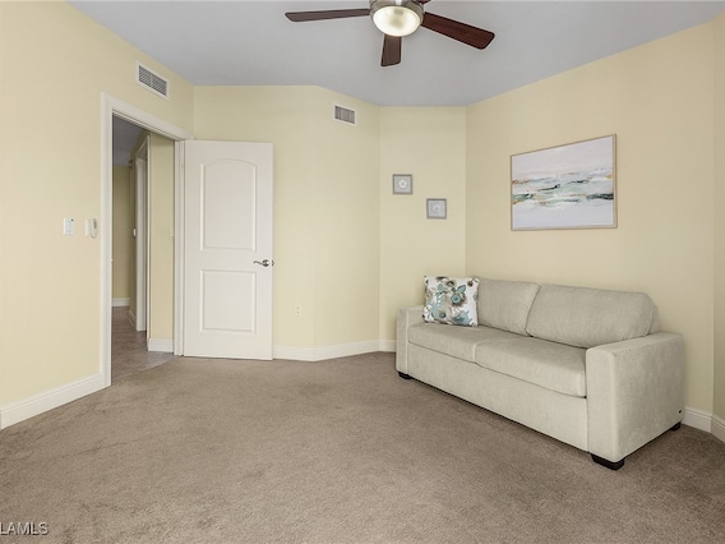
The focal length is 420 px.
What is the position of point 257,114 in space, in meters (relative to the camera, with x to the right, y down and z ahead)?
(-1.01, -1.51, 4.07)

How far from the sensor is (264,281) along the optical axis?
398 cm

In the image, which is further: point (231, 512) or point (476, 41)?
point (476, 41)

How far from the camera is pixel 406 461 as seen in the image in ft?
6.89

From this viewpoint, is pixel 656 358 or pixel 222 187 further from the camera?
pixel 222 187

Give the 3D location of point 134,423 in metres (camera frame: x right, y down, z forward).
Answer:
(-1.36, 0.90, 2.54)

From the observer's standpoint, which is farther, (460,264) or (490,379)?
(460,264)

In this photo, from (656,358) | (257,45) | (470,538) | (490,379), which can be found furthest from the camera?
(257,45)

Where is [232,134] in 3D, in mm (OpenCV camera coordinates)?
(-1244, -1321, 4082)

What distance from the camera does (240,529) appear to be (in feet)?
5.19

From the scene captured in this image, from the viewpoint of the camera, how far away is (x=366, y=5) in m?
2.63

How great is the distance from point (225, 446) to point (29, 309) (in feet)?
4.94

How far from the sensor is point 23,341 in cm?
257

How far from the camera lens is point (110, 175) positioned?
3.19 m

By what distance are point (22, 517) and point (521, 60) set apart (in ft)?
12.9

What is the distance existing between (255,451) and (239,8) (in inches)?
105

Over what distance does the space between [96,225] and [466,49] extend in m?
2.98

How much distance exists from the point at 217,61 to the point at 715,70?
11.5 ft

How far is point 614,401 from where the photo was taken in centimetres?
203

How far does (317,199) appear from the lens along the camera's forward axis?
13.4ft

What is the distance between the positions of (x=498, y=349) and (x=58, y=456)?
247 centimetres

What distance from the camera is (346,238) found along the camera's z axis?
425cm

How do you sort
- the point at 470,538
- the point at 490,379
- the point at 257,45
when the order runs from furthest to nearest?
the point at 257,45 → the point at 490,379 → the point at 470,538
